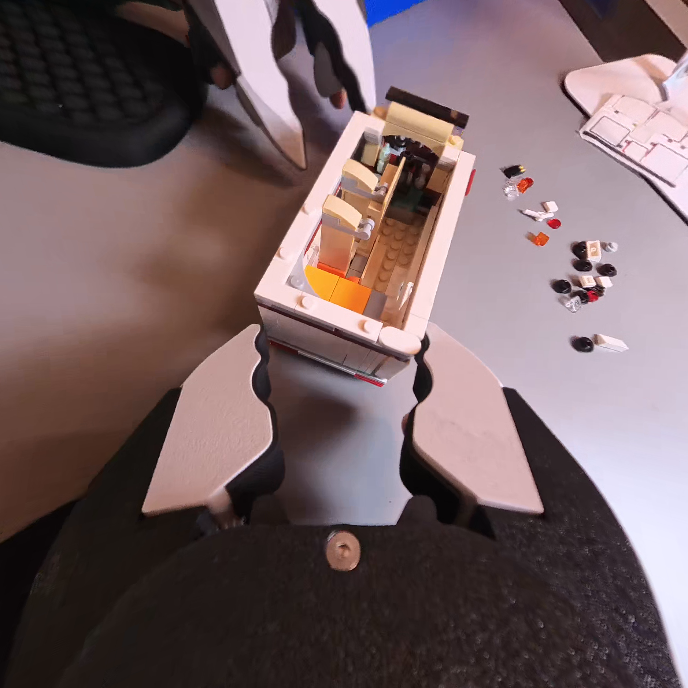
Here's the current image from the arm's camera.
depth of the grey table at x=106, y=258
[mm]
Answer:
about 177 mm
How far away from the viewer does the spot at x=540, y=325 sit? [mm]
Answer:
about 199 mm
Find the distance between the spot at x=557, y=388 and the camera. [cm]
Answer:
about 18.5 cm
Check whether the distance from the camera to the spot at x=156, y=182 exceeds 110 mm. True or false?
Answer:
true
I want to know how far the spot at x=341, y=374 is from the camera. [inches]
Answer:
about 6.7 in
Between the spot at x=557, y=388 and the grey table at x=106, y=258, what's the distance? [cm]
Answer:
about 28.7 cm
